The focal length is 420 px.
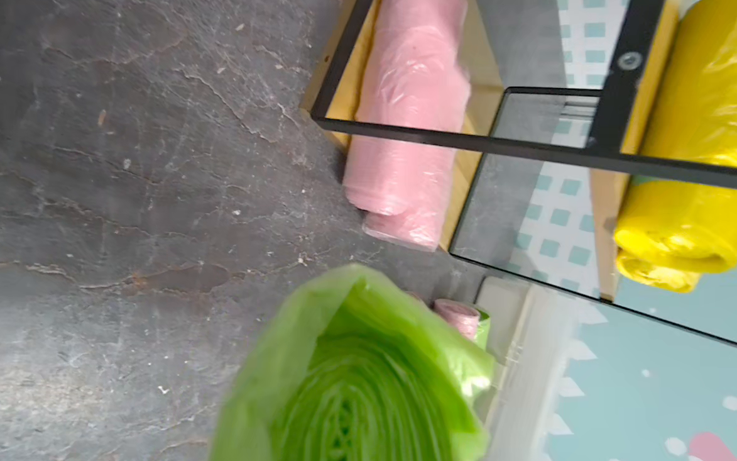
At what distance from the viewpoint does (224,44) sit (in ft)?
0.705

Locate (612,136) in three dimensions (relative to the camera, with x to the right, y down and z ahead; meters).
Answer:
(0.091, -0.033, 0.170)

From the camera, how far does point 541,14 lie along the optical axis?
61.0cm

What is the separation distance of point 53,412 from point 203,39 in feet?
0.600

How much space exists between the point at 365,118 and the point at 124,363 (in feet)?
0.649

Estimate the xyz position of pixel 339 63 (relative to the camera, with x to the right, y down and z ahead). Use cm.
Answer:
(-2.0, -10.1, 27.2)

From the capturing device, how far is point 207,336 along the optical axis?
248 mm

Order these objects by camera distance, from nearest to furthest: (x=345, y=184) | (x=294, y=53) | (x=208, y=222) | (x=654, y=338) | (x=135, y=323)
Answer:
(x=135, y=323) < (x=208, y=222) < (x=294, y=53) < (x=345, y=184) < (x=654, y=338)

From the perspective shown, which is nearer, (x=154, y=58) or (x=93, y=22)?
(x=93, y=22)

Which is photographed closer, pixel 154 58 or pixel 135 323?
pixel 154 58

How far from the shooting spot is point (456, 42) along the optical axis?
0.960 feet

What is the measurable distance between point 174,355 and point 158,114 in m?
0.126

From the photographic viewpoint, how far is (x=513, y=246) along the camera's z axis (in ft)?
2.575

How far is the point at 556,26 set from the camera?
0.682 metres

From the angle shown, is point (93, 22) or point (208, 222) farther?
point (208, 222)

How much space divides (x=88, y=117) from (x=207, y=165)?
63 millimetres

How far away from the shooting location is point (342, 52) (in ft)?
0.896

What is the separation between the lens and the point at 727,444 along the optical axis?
2.105 ft

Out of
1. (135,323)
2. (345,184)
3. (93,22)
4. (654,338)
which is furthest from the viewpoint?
(654,338)

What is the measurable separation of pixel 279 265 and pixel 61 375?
13.9 centimetres

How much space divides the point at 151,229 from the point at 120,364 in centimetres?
6.8

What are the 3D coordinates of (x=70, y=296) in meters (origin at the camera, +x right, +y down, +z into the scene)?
(-0.136, 0.028, 0.177)

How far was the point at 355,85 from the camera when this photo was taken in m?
0.287
